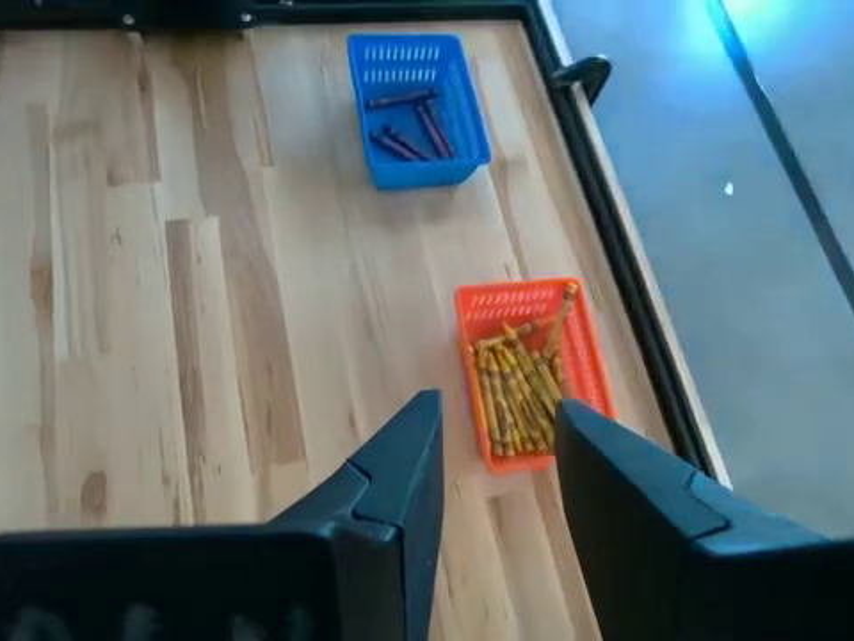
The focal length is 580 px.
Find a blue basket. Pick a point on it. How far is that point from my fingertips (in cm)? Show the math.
Where the fingertips would meet: pixel (512, 420), depth ≈ 10.9 cm
Blue basket: pixel (402, 63), depth ≈ 58.2 cm
Ahead = object depth − fingertip depth = 58.2 − 10.9 = 47.3 cm
Right of the fingertips ≈ -6.5 cm
Down from the fingertips ≈ -28.1 cm
Distance = √(ahead² + right² + down²) = √(47.3² + (-6.5)² + (-28.1)²) = 55.4 cm
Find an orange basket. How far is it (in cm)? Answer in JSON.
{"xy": [493, 303], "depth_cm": 49.8}
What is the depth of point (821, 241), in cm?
185.2
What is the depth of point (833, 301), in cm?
177.5
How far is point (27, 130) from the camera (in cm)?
50.6
